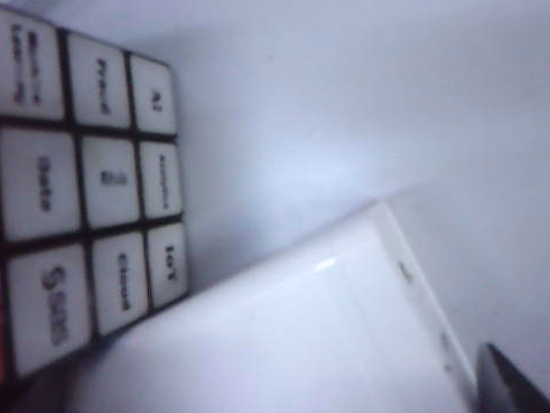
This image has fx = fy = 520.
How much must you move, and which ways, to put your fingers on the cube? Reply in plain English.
Go 3.5 centimeters to the left, 2.8 centimeters up and 1.2 centimeters forward.
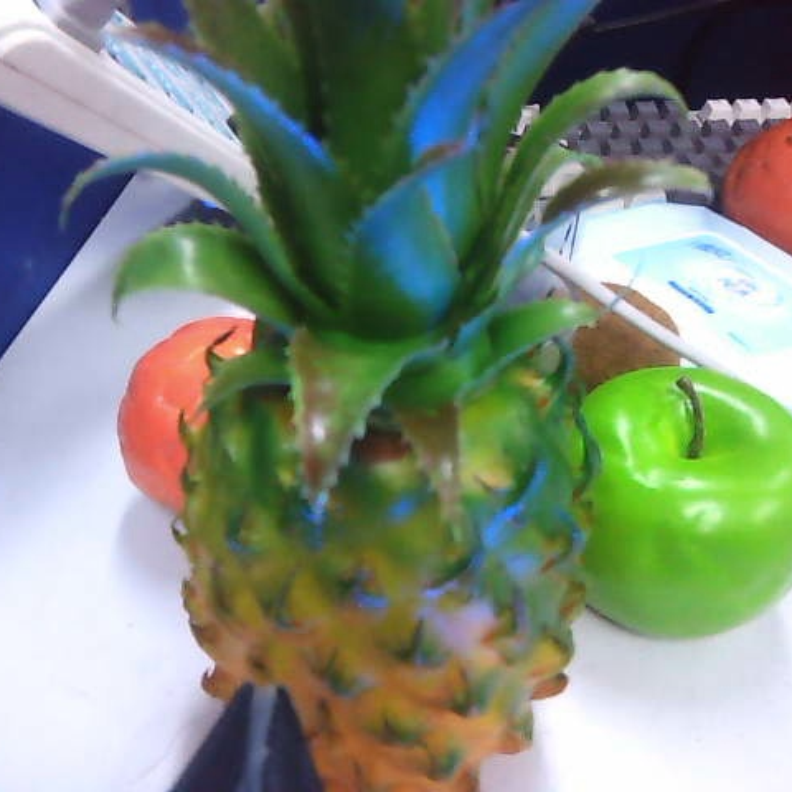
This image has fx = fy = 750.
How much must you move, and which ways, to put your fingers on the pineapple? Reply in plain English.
Go 1.5 centimeters to the right, 0.1 centimeters up and 4.1 centimeters forward.
